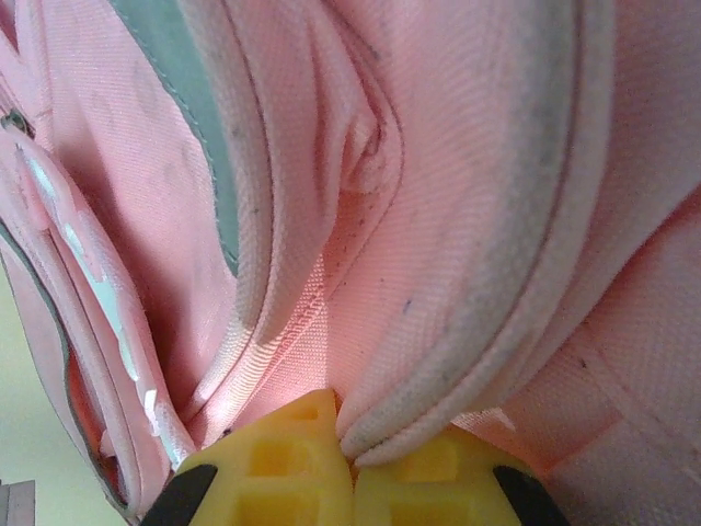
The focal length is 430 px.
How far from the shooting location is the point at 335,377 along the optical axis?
9.0 centimetres

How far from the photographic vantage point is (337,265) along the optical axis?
85 mm

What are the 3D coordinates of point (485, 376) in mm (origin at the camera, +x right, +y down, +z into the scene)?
(19, 16, 60)

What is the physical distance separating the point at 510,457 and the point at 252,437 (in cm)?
4.1

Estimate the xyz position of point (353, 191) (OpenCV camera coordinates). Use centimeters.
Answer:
(0.1, -1.3, 7.6)

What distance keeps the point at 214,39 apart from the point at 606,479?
0.091 metres

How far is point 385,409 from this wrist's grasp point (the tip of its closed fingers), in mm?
33

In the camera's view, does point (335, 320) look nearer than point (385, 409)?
No

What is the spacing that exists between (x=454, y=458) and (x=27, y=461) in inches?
26.70

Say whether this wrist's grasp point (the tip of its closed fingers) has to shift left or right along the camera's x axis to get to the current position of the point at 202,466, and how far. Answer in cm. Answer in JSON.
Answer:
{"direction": "left", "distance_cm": 2.3}

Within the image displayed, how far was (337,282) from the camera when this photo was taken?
8.7 centimetres

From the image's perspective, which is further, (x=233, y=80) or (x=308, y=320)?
(x=308, y=320)

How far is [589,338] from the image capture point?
6.9cm

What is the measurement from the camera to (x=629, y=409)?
66mm

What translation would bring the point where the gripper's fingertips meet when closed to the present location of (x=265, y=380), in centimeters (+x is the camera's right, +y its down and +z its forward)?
(-2.2, -0.5, 1.2)

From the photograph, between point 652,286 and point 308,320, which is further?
point 308,320

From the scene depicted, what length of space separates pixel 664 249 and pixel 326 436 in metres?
0.059

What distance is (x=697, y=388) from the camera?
61 millimetres

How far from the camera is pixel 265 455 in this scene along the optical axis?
70 mm

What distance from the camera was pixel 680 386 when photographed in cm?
6.2

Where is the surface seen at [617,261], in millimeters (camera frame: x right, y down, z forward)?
(39, 0, 62)

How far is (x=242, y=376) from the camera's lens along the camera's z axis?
10.2cm

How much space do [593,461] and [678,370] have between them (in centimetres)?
2.0
